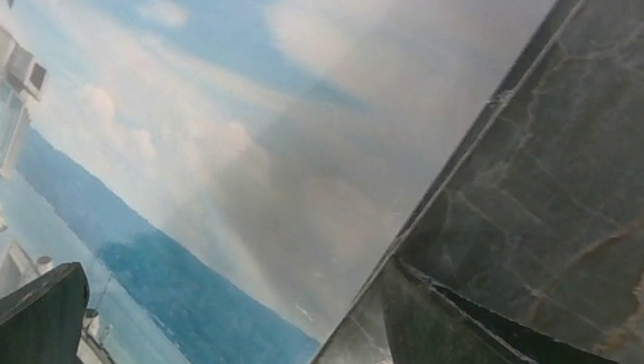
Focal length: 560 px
1. What's farther from the viewpoint: point (98, 49) or point (312, 216)? Reply in plain English.
Comparing point (312, 216) and point (98, 49), the more distant object is point (98, 49).
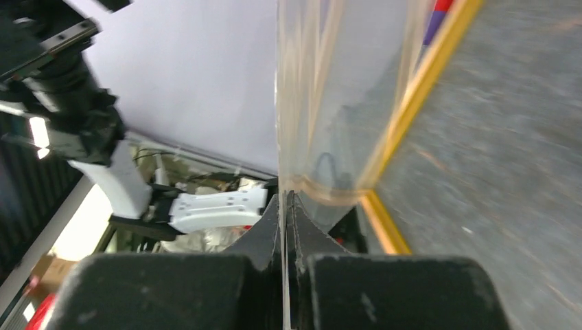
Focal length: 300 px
2. What's farther from the viewpoint: point (443, 170) or point (539, 280)? Reply in plain English.
Comparing point (539, 280) and point (443, 170), the more distant object is point (443, 170).
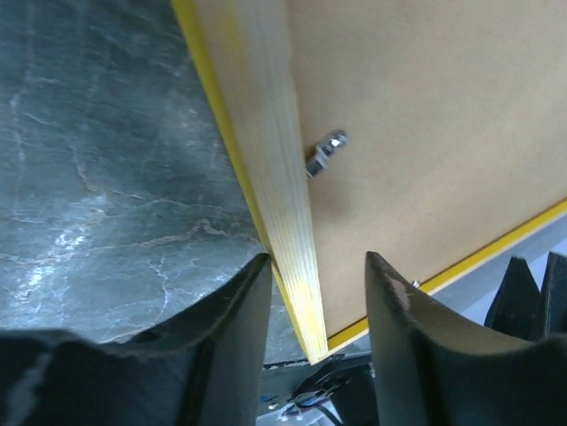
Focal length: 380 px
3. What's farther from the viewpoint: point (11, 307) or point (229, 87)? Reply in plain English.
Comparing point (229, 87) and point (11, 307), the more distant object is point (11, 307).
